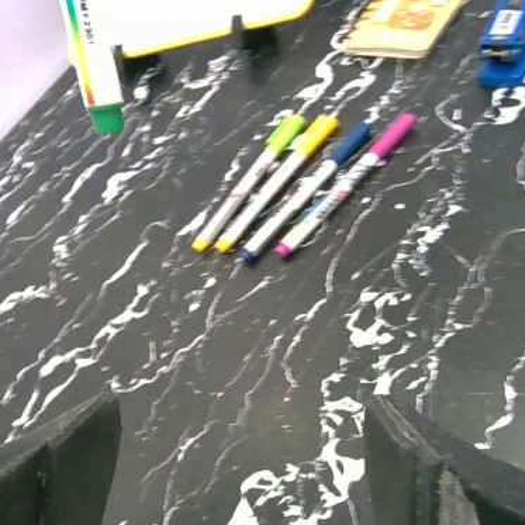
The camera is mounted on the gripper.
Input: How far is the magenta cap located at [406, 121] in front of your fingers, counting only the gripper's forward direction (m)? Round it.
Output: 0.30
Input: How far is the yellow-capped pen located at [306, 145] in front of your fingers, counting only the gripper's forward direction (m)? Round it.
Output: 0.31
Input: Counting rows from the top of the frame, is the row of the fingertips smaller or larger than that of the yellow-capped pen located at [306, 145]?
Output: larger
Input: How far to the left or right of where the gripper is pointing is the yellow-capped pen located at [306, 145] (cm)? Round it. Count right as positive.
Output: 4
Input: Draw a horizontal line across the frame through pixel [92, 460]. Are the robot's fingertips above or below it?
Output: above
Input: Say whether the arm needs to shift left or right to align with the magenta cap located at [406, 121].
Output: right
